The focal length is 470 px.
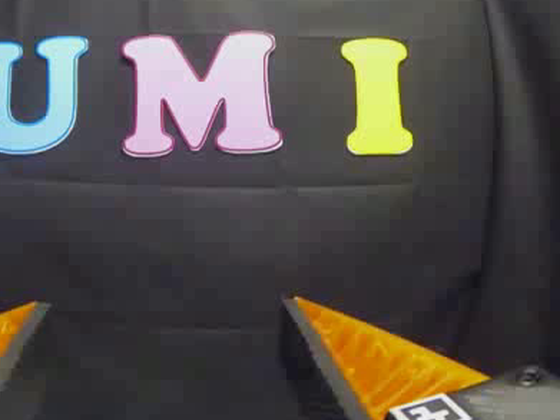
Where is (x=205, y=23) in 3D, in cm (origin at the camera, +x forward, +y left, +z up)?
(100.2, 16.3, 49.4)

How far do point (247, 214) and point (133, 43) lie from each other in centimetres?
51.6

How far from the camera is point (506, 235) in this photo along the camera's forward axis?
1042 millimetres

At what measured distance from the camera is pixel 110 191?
0.944 meters

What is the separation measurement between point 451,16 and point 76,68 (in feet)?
3.209

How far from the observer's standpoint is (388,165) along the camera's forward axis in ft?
3.436

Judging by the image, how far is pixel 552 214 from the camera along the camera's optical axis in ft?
3.116

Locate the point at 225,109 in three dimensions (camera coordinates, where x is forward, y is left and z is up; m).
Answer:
(0.990, 0.115, 0.248)

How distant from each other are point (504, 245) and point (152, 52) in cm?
98.5

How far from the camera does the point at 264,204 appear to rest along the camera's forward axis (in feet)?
3.267

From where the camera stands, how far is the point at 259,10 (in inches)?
40.27

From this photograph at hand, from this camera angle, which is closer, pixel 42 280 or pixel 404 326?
pixel 42 280

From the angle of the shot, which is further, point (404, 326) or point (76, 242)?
point (404, 326)

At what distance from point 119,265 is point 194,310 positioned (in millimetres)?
192

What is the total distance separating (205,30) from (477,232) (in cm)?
86.2

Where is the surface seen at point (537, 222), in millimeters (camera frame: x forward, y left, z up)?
(980, -603, -69)

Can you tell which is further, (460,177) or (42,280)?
(460,177)

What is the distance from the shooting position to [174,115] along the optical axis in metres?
0.972

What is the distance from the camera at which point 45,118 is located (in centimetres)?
93.2

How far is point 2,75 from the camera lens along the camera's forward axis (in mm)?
928

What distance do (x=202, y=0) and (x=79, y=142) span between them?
1.612 ft
